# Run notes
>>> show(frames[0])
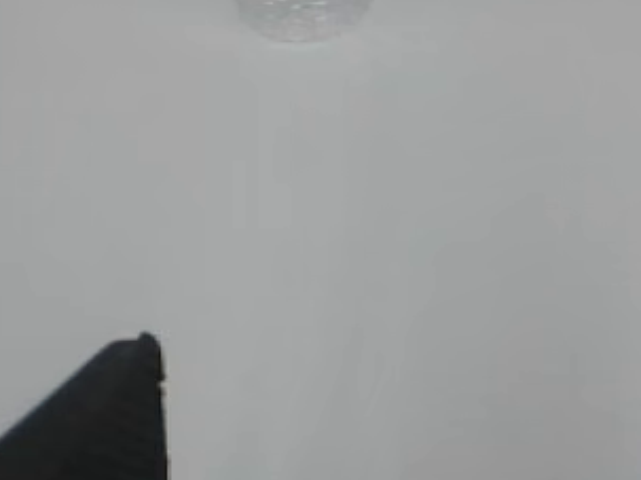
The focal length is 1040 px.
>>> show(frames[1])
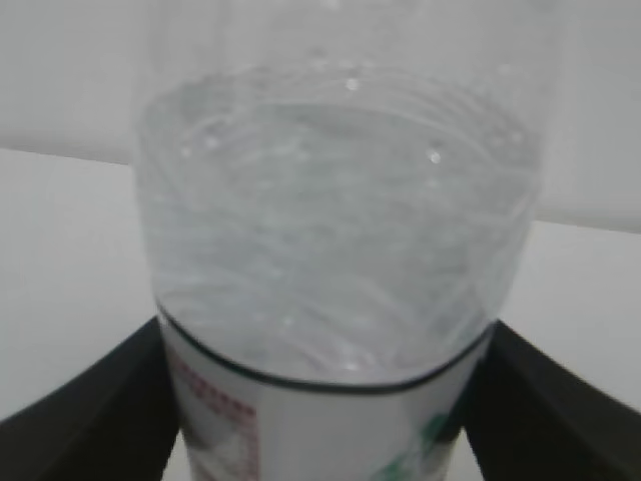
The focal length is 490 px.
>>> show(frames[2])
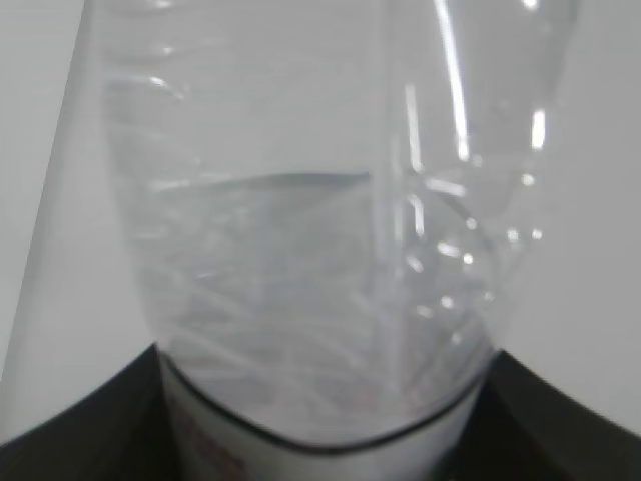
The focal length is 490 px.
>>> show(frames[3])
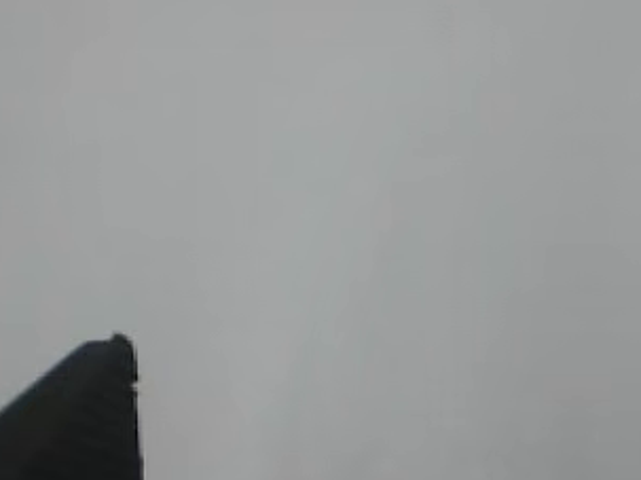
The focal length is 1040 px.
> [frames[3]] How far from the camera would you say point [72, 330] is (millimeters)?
381 millimetres
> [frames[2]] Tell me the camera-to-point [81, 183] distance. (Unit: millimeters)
461 millimetres
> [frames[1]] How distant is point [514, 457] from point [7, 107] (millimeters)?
423 millimetres
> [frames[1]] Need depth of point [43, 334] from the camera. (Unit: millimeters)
232 millimetres
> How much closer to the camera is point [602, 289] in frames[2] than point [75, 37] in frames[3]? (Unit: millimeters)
92 millimetres
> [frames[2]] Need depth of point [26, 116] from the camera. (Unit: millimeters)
450 millimetres
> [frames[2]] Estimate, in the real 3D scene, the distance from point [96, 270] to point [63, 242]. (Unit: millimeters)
37 millimetres
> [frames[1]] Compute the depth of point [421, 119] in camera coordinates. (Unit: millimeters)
342 millimetres
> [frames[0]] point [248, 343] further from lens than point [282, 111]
no
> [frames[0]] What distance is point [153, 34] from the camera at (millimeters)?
467 millimetres
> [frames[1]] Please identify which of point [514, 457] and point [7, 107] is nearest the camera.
point [514, 457]
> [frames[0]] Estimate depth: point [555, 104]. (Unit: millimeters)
428 millimetres
